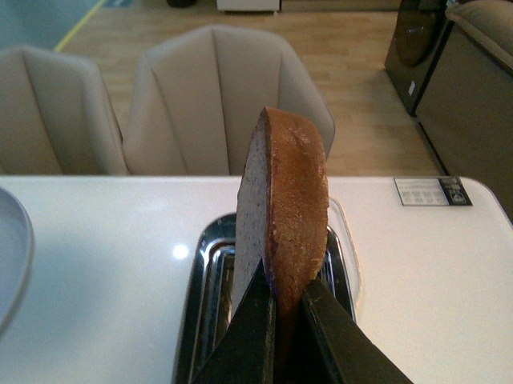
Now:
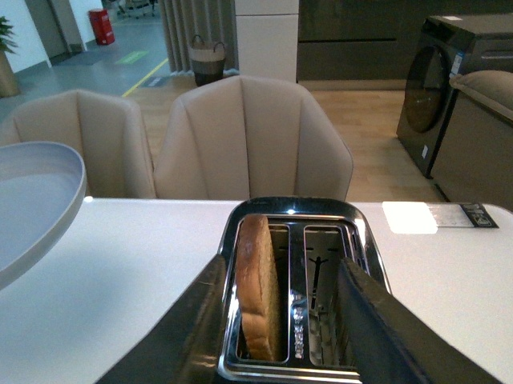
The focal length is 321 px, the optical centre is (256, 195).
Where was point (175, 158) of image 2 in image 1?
[144, 128]
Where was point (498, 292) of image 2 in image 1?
[463, 275]
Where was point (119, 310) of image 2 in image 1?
[99, 307]
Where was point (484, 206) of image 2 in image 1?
[461, 180]
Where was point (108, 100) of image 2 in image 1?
[61, 61]
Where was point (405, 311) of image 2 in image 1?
on the gripper
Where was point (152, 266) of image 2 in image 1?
[129, 257]
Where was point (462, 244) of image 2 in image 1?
[436, 224]
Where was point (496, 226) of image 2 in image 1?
[470, 204]
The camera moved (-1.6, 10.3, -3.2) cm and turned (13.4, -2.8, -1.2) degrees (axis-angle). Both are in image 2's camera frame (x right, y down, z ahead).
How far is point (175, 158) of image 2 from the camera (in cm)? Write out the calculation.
Match in image 1: (144, 128)
Lens distortion: small
Corrected for the turn = (144, 128) rotated by (-13.4, 2.8, 1.2) degrees = (164, 202)
Shift in y = 202 - 158 = 44 px
Pixels from centre = 202 - 195 = 7 px
Depth = (focal length * move down - pixels from centre * move ahead) / shift = (321 * 10.3 - 7 * (-3.2)) / 44 = (3306.3 - (-22.4)) / 44 = 3328.7 / 44 = 75.7 cm
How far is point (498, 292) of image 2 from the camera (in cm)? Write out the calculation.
Match in image 1: (463, 275)
Lens distortion: small
Corrected for the turn = (463, 275) rotated by (-13.4, 2.8, 1.2) degrees = (505, 371)
Shift in y = 371 - 292 = 79 px
Pixels from centre = 371 - 195 = 176 px
Depth = (focal length * move down - pixels from centre * move ahead) / shift = (321 * 10.3 - 176 * (-3.2)) / 79 = (3306.3 - (-563.2)) / 79 = 3869.5 / 79 = 49.0 cm
